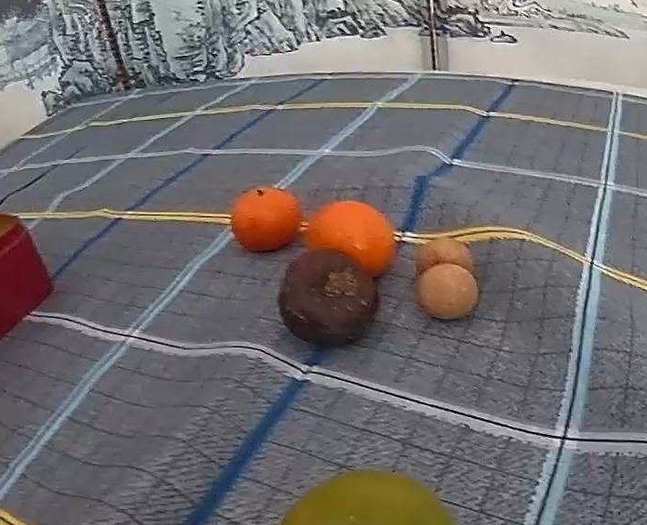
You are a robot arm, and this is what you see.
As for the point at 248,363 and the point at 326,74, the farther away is the point at 326,74.
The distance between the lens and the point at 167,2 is 795 mm.
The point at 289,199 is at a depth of 313 mm.
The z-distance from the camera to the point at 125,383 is 245 mm.
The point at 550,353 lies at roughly 213 mm from the camera.
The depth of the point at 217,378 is 229 mm.
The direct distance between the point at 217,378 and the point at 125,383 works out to 50 mm.
